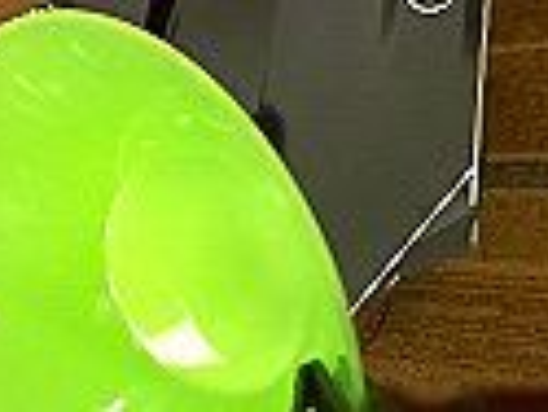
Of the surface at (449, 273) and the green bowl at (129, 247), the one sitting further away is the surface at (449, 273).
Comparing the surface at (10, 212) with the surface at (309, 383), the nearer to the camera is the surface at (309, 383).
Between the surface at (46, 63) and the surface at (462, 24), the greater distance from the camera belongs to the surface at (462, 24).
